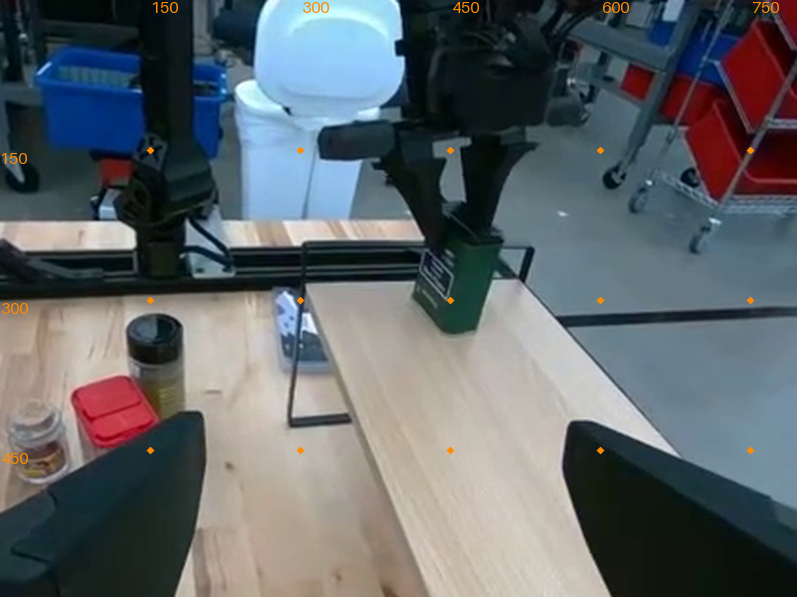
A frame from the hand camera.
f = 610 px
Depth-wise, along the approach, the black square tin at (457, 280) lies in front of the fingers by 32.6 centimetres.
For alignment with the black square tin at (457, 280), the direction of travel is right.
